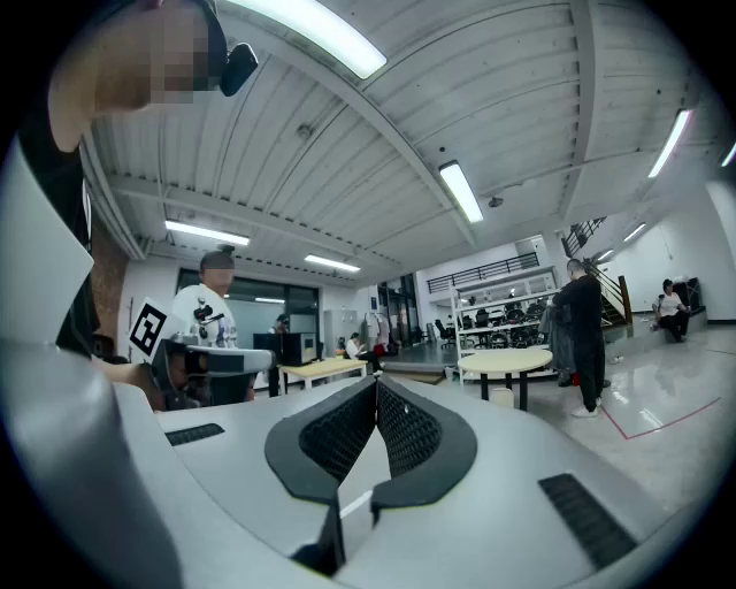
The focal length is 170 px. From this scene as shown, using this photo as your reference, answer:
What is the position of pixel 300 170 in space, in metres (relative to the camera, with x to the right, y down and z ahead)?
(-0.818, -1.322, 1.553)

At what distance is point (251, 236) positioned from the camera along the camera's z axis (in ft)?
8.487

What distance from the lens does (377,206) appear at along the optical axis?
2.294 meters

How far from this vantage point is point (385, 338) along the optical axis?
5896mm

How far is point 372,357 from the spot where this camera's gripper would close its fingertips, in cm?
432.1

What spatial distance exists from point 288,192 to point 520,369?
297.4 cm

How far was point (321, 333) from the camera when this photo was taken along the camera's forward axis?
4622mm

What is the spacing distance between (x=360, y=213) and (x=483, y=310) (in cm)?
472.1

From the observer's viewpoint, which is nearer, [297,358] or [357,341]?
[297,358]

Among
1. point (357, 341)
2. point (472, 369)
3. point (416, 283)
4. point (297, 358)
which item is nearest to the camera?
point (472, 369)

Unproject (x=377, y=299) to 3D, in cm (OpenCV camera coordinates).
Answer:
(4.2, 21.9, 596.1)

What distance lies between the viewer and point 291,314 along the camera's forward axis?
4.286 metres

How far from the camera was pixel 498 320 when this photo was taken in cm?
261.8

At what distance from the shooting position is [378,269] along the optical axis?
190.61 inches

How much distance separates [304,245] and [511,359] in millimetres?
3630

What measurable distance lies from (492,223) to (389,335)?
4.684m

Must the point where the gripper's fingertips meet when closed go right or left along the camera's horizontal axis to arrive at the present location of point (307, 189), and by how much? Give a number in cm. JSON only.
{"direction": "left", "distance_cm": 82.5}

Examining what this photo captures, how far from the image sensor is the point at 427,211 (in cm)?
245.1

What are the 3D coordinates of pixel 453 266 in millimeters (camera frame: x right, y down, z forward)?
(3878, -1363, 8261)

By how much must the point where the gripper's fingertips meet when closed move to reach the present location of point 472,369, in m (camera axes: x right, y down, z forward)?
(0.860, 0.632, 1.259)

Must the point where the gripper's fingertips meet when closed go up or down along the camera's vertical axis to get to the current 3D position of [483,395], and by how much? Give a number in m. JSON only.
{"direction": "down", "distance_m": 1.003}

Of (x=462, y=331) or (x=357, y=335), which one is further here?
(x=357, y=335)

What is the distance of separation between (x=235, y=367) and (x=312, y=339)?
258.9 cm

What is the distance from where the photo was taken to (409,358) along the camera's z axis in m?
4.851

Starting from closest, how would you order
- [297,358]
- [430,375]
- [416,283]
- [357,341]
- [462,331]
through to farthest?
[297,358] < [462,331] < [430,375] < [357,341] < [416,283]

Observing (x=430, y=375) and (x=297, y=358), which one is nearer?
(x=297, y=358)

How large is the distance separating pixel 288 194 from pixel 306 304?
3322 mm
